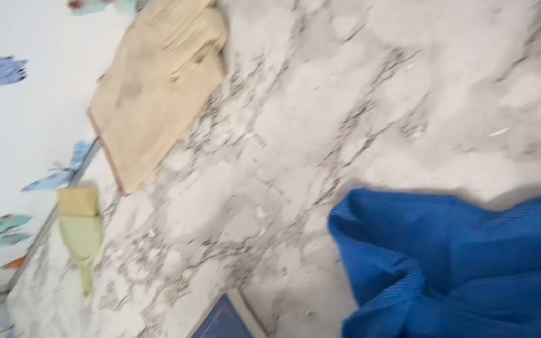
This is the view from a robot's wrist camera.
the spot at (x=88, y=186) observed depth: 52 cm
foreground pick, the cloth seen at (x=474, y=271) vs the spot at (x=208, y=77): The cloth seen at (x=474, y=271)
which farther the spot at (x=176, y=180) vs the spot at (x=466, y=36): The spot at (x=176, y=180)
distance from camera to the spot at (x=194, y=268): 38 cm
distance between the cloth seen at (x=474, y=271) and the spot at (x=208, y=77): 26 cm
